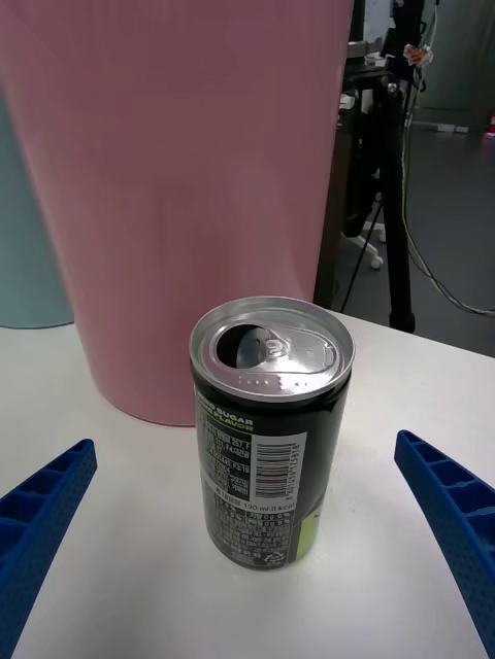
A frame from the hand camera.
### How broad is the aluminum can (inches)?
Close to 2 inches.

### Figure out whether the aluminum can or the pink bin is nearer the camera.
The aluminum can sits closer.

